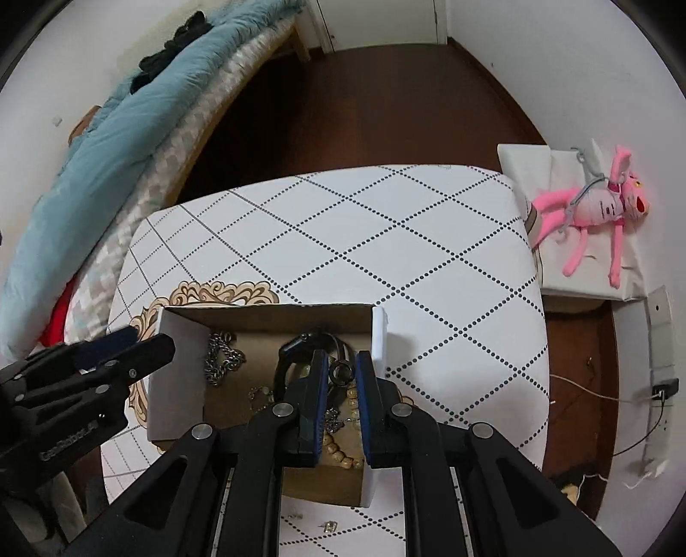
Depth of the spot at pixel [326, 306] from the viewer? 15.4 centimetres
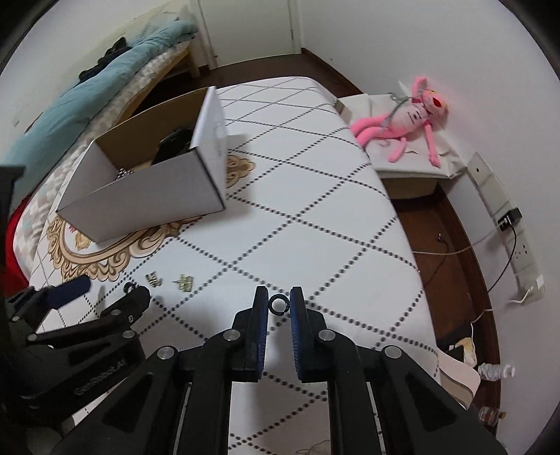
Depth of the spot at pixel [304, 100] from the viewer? 26.0 centimetres
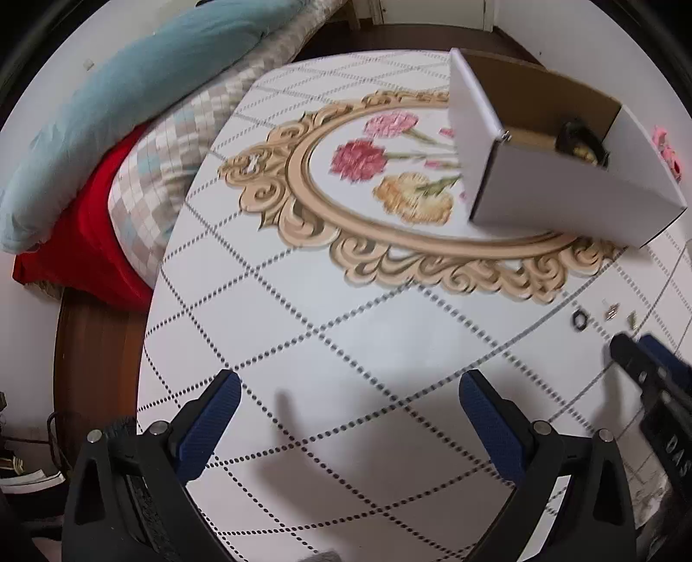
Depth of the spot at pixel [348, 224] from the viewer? 16.7 centimetres
